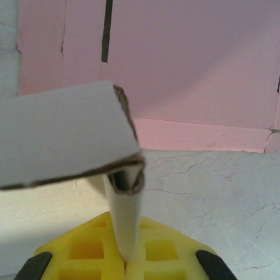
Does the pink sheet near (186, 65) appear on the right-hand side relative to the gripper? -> Yep
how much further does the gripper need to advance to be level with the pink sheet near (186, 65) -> Roughly 6.5 in
